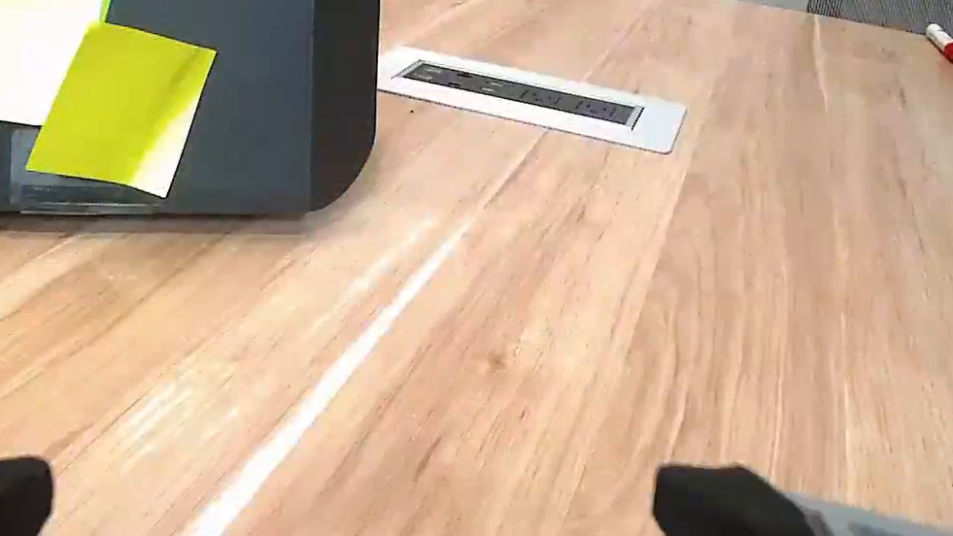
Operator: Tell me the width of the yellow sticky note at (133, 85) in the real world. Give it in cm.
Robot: 6.5 cm
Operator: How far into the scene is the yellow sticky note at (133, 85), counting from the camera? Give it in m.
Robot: 0.453 m
